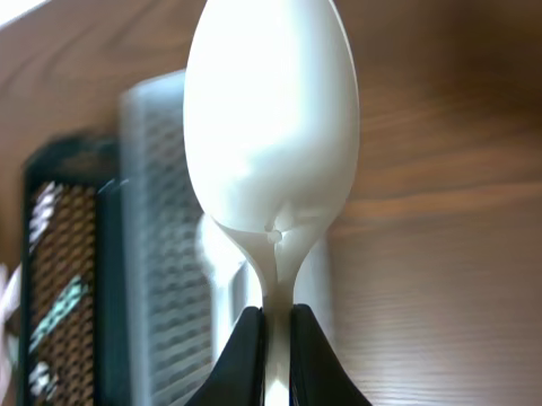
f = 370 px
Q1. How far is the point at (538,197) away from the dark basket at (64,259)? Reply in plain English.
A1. distance from the point at (538,197) to the dark basket at (64,259) is roughly 38.4 cm

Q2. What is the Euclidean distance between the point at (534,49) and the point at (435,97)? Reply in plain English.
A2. The point at (534,49) and the point at (435,97) sit about 6.9 cm from each other.

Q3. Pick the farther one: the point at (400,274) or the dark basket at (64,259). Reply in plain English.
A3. Given the point at (400,274) and the dark basket at (64,259), the farther one from the lens is the dark basket at (64,259).

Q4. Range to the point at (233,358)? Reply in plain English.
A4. The camera depth at the point at (233,358) is 6.6 cm.

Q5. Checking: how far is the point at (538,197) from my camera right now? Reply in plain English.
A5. The distance between the camera and the point at (538,197) comes out to 24.4 cm.

